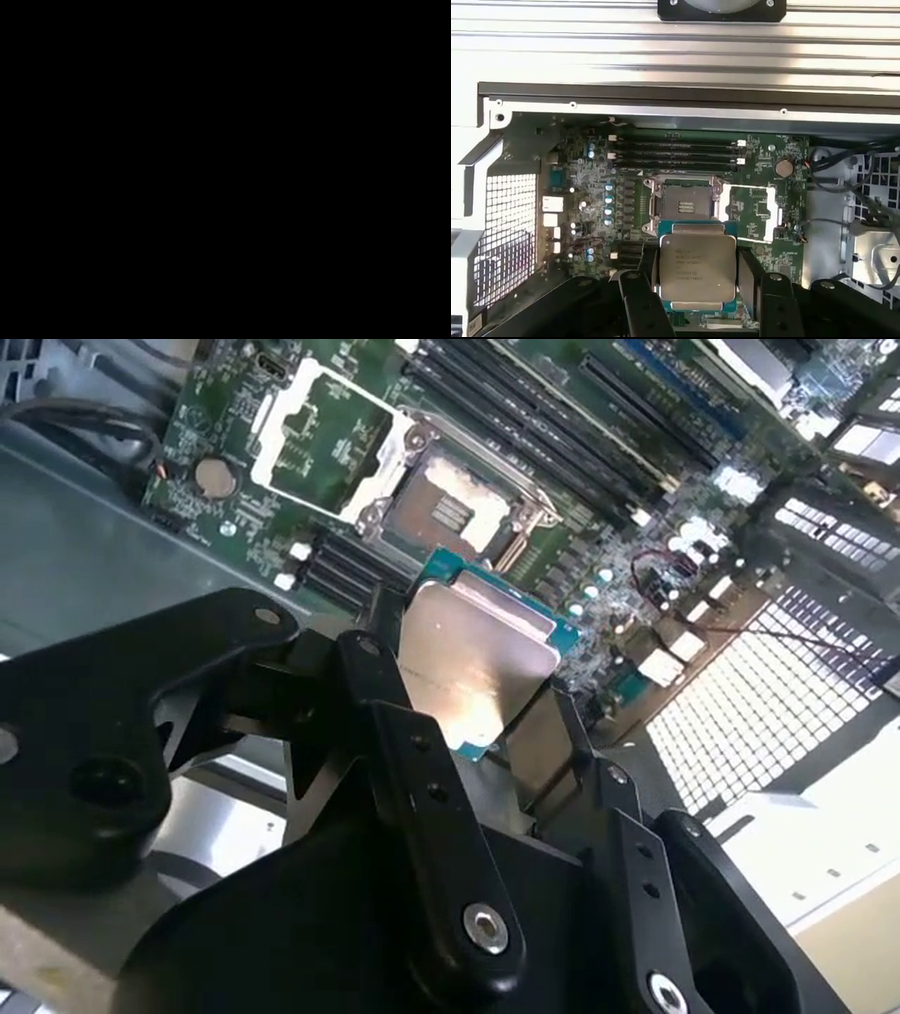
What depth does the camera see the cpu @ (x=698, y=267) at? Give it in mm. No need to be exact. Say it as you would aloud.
One hundred fifty-five millimetres
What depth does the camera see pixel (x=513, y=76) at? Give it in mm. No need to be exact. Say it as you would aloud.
One hundred eighty-three millimetres
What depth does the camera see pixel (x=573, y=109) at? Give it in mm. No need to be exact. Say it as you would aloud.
One hundred eighty-three millimetres
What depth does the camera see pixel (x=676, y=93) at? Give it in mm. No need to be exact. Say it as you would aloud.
One hundred eighty millimetres
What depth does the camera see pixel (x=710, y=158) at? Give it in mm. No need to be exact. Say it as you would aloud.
Three hundred twenty-nine millimetres
